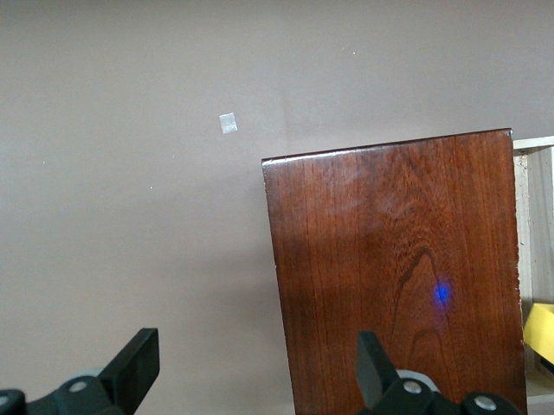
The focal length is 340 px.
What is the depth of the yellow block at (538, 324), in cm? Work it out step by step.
Real span ≈ 5.8 cm
Opposite edges: (538, 303), (538, 354)
Apparent span = 354 − 303 = 51 px
Depth = focal length × real span ÷ apparent span = 340 × 5.8 ÷ 51 = 38.7 cm
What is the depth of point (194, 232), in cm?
55.5
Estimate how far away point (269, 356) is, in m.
0.577
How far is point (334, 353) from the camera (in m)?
0.359
